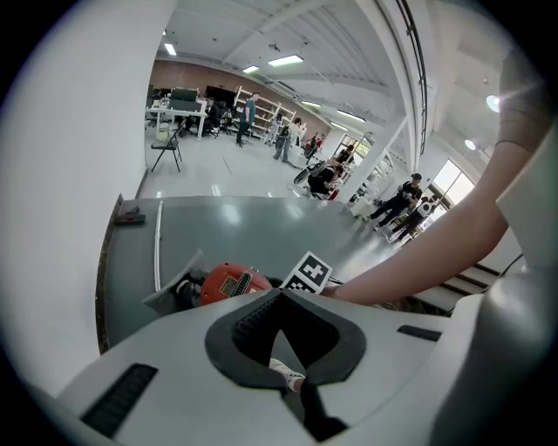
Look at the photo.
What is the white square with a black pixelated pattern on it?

It is a fiducial marker, a printed tag that cameras can track.

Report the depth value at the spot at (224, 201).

Approximately 126 cm.

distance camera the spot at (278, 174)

326 cm or so.

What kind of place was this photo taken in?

A large open workshop or office

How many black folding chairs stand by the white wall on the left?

There is one black folding chair there.

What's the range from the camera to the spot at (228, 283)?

Depth: 38 cm.

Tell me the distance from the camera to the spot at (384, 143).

It's 198 cm away.

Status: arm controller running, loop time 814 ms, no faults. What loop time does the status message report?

814 ms

